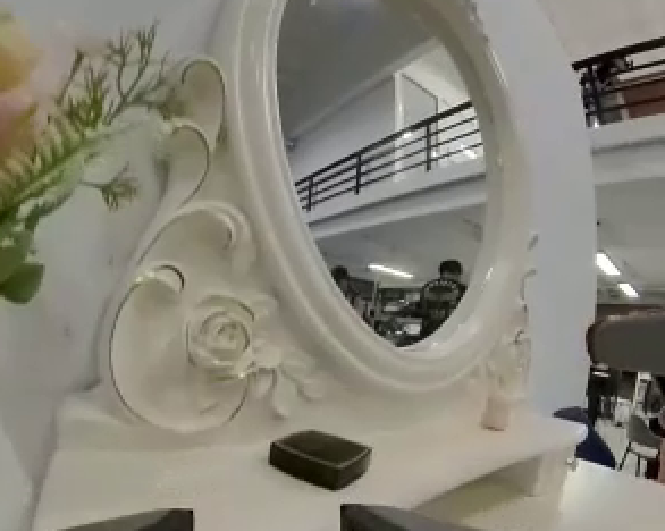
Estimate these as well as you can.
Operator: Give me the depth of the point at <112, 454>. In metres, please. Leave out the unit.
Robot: 0.192
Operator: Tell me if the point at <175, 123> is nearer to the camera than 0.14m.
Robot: No.
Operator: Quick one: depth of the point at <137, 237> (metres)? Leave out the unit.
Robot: 0.257
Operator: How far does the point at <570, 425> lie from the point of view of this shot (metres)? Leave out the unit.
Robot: 0.505
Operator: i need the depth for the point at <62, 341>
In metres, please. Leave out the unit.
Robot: 0.214
